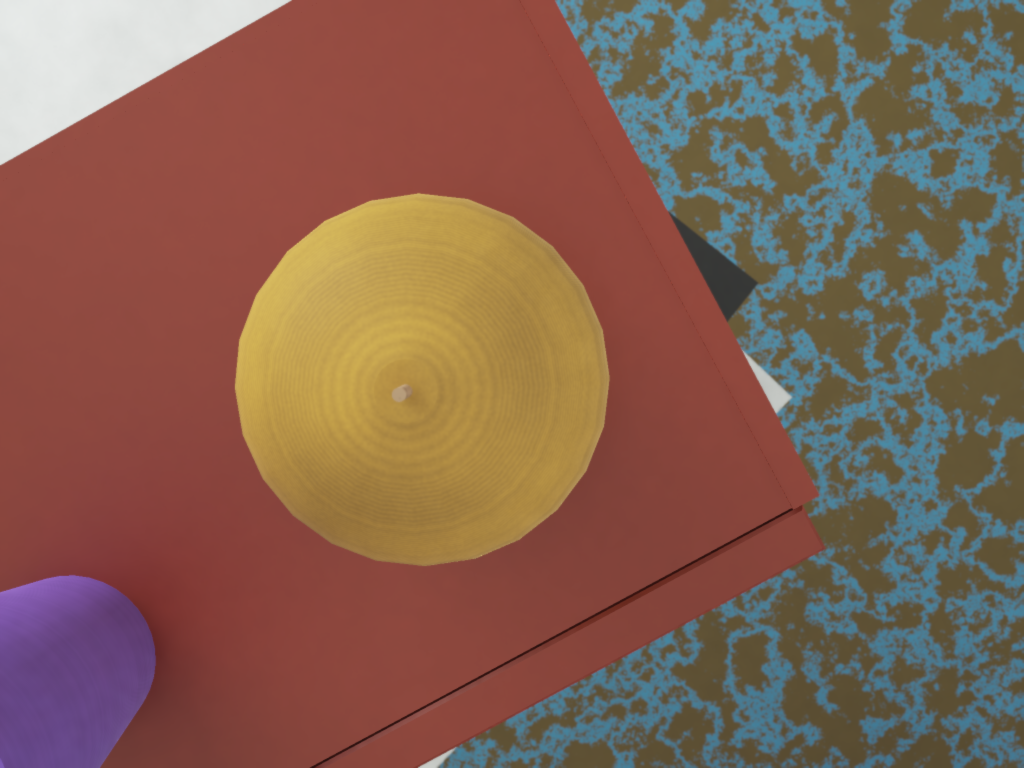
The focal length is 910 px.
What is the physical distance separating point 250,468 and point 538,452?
0.10 meters

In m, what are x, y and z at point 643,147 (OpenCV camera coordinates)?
(0.226, -0.406, 1.567)

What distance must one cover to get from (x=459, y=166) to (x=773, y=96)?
146.0 cm

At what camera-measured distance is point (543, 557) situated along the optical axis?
0.827 ft

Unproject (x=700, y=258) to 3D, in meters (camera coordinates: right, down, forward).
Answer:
(0.175, -0.116, 0.845)

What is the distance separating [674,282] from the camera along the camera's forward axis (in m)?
0.25

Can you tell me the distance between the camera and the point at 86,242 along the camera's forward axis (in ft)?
0.81

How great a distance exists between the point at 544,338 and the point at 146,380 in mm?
127

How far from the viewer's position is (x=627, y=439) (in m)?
0.25

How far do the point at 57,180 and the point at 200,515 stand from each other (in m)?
0.10

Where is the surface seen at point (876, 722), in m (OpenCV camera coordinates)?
(0.649, 0.602, 1.622)

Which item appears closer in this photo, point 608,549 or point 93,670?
point 93,670

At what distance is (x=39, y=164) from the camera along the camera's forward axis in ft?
0.81

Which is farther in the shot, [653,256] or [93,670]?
[653,256]

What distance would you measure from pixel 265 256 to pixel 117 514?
0.270 ft

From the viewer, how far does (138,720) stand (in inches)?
10.03

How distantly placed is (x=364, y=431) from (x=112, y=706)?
0.10 metres

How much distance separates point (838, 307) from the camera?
1.58m

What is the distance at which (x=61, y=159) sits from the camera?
9.69 inches

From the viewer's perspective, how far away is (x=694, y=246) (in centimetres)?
84.5

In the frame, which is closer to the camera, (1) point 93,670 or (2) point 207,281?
(1) point 93,670
